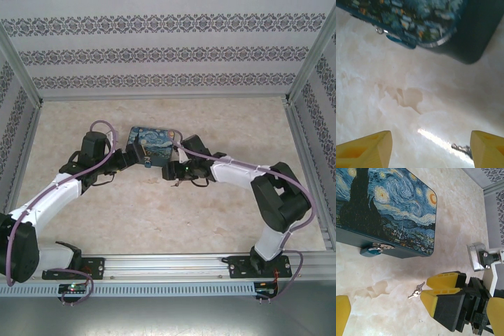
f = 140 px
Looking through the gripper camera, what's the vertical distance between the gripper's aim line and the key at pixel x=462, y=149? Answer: down 4.1 cm
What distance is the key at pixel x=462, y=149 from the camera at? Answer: 13.3 cm
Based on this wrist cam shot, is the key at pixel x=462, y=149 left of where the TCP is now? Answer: no
